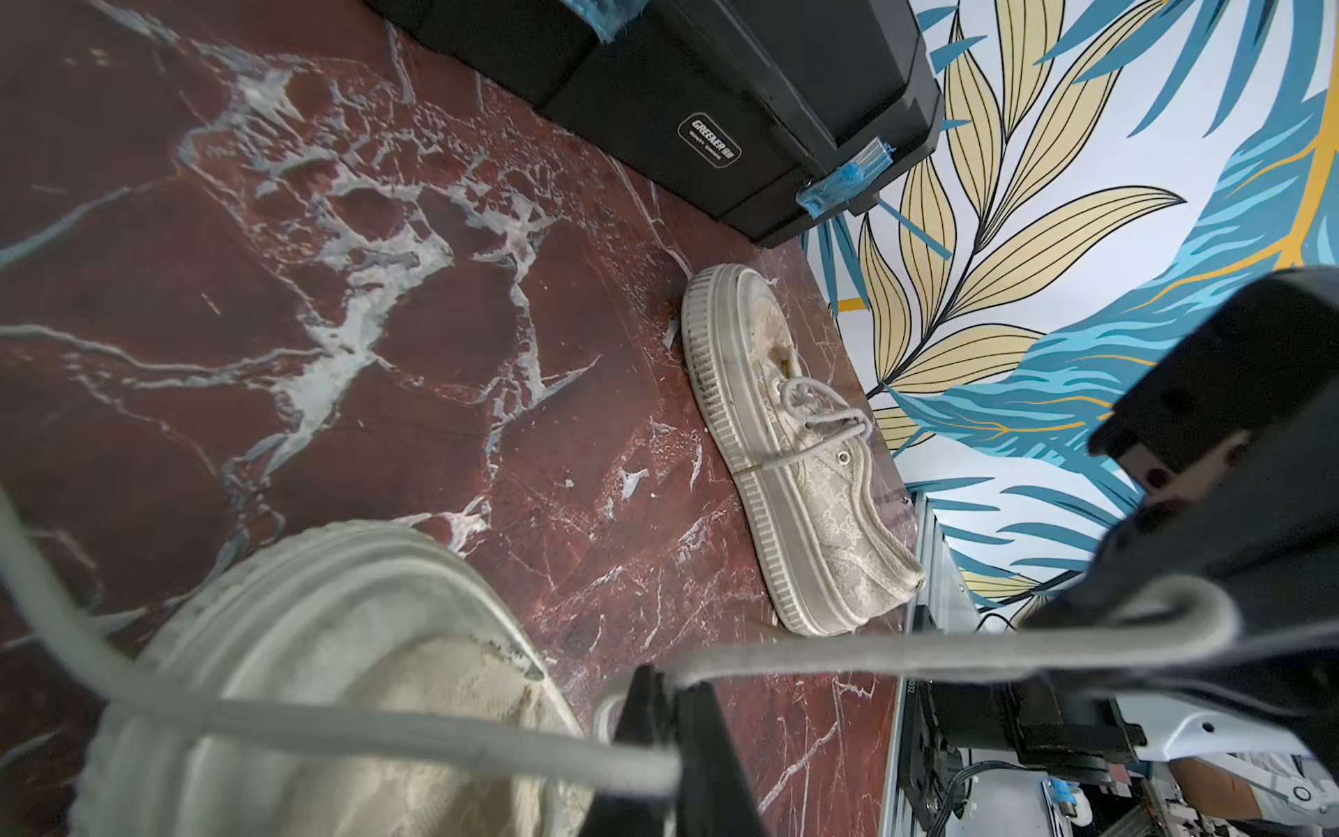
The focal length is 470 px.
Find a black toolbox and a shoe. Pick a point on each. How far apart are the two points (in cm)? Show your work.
Black toolbox: pixel (732, 94), depth ≈ 28.5 cm
Shoe: pixel (839, 570), depth ≈ 29.4 cm
Gap across the image ≈ 28.2 cm
Depth gap = 29.4 − 28.5 = 0.9 cm
Distance = √(gap across the image² + depth gap²) = √(28.2² + 0.9²) = 28.2 cm
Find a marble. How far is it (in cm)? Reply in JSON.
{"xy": [341, 289], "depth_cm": 16.8}
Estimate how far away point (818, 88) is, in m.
0.300
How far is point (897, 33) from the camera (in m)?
0.290
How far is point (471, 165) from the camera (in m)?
0.229
